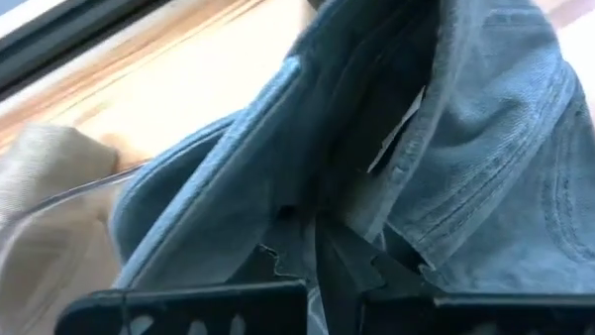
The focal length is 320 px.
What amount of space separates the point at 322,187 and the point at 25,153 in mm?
153

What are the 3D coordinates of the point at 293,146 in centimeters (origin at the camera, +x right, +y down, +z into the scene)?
(-0.1, -0.6, 9.7)

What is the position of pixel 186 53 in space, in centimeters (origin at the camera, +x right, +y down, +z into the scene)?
(-7.2, -7.4, 20.6)

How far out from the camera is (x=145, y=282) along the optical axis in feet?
0.278

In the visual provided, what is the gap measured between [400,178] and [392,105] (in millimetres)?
25

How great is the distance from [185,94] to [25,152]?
9.0 cm

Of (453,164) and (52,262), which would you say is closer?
(453,164)

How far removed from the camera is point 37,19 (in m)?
0.191

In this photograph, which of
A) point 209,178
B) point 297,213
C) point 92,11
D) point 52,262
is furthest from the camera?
point 92,11

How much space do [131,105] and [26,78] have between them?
67mm

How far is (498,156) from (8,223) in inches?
8.42

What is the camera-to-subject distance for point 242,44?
0.207 metres

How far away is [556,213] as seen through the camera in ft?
0.480

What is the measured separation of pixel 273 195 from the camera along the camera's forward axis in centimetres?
10.2

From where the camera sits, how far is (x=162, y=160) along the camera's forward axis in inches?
3.88

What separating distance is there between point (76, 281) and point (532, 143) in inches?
9.43

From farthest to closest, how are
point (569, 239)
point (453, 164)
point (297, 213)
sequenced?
point (569, 239)
point (453, 164)
point (297, 213)

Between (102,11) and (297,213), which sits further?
(102,11)

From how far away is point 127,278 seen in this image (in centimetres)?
8.3

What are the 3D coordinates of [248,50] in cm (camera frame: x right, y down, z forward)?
(-3.1, -7.6, 20.8)

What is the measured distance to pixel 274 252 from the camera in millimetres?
72

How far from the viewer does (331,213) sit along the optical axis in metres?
0.104

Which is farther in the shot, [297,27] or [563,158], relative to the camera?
[297,27]
